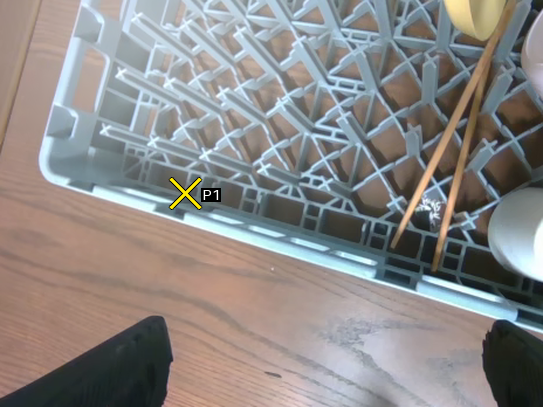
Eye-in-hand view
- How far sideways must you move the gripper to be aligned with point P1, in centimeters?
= left 15.2
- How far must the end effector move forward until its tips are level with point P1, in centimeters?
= 29.7
